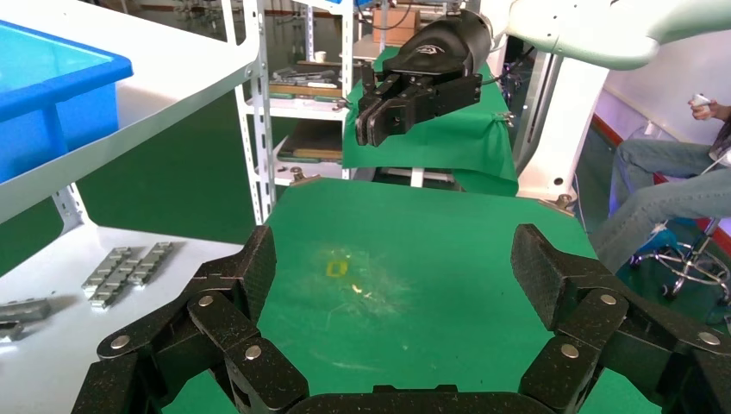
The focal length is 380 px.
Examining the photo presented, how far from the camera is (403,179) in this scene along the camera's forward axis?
255.0 cm

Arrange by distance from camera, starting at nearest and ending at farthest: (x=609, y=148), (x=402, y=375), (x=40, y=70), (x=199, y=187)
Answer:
1. (x=40, y=70)
2. (x=402, y=375)
3. (x=199, y=187)
4. (x=609, y=148)

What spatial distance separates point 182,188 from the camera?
2289 millimetres

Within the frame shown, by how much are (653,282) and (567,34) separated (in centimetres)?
203.5

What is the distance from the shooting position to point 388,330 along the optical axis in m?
0.500

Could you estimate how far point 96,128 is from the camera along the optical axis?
31.5cm

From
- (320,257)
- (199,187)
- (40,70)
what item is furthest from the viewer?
(199,187)

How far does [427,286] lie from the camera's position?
1.885ft

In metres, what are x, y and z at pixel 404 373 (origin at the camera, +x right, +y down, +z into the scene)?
(0.046, 0.194, 0.450)

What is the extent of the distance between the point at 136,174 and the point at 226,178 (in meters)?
0.576

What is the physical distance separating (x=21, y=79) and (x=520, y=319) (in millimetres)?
634

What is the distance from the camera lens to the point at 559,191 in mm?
1960

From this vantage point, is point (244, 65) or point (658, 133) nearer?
point (244, 65)

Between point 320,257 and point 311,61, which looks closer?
point 320,257

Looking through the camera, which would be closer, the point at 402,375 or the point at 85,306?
the point at 402,375

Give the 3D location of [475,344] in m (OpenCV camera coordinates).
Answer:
(0.143, 0.175, 0.491)

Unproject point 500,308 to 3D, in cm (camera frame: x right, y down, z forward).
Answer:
(19.6, 14.1, 54.8)

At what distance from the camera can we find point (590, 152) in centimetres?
336.1

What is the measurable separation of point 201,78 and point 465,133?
3.425 feet

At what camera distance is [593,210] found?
2.546 m

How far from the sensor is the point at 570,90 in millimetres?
1718

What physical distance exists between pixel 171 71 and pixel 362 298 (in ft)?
1.320

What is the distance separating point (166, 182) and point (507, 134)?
2.032 metres
